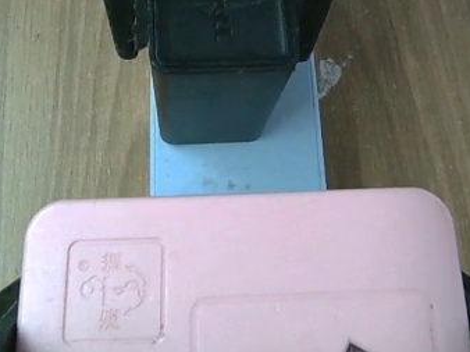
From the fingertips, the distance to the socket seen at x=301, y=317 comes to 3 cm.
